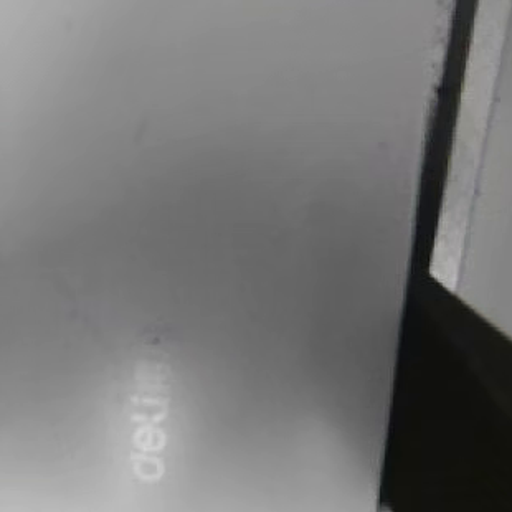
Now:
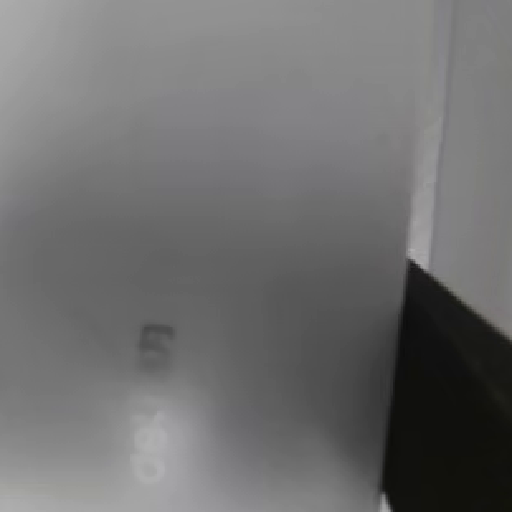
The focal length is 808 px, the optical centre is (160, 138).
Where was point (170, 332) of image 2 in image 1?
moved
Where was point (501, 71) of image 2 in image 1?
out of view
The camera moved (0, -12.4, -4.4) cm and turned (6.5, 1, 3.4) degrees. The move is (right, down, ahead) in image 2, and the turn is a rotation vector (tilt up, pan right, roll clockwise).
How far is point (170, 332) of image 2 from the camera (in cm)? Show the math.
Match in image 1: it moved, so can't triangulate
Estimated depth ≈ 9.8 cm
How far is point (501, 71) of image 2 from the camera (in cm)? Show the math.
Match in image 1: out of view, so can't triangulate
Estimated depth ≈ 15.1 cm
